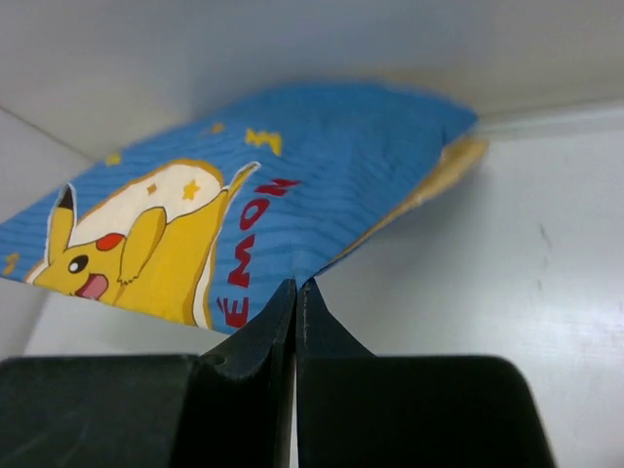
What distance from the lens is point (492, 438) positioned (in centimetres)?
2.9

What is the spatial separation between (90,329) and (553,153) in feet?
2.281

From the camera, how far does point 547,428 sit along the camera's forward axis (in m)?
0.302

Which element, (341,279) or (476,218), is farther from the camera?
(341,279)

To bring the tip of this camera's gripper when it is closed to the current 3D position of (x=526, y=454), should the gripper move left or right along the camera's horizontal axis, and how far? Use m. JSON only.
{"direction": "right", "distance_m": 0.021}

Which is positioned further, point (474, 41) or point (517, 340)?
point (474, 41)

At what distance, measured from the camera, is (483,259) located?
37.6 centimetres

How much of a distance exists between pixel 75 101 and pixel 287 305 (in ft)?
2.317

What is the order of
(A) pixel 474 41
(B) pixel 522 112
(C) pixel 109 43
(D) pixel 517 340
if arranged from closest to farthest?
(D) pixel 517 340, (A) pixel 474 41, (B) pixel 522 112, (C) pixel 109 43

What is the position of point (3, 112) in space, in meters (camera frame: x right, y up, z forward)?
(-0.566, 0.227, 0.695)

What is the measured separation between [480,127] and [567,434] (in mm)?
312

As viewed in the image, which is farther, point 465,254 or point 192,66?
point 192,66

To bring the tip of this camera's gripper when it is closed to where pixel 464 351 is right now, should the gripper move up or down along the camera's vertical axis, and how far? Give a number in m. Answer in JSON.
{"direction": "down", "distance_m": 0.086}

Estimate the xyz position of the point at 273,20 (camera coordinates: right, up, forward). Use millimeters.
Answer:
(-43, 230, 408)

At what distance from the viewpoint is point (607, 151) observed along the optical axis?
362 mm

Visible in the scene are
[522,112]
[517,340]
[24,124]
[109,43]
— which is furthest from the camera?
[24,124]

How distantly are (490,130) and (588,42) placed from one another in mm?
112

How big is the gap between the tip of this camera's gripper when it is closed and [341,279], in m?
0.295

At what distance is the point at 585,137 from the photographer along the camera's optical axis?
1.236 ft

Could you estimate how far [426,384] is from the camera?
0.105 feet

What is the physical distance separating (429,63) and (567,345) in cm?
30.6

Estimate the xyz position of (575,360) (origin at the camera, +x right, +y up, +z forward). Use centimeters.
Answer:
(21.4, -10.1, 31.1)

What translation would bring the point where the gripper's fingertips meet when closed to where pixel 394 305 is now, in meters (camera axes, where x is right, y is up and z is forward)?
(0.088, -0.052, 0.250)

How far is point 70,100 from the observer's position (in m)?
0.644

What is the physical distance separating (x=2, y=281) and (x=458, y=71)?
0.825m

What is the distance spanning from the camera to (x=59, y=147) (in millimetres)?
772

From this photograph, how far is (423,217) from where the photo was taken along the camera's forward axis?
16.66 inches
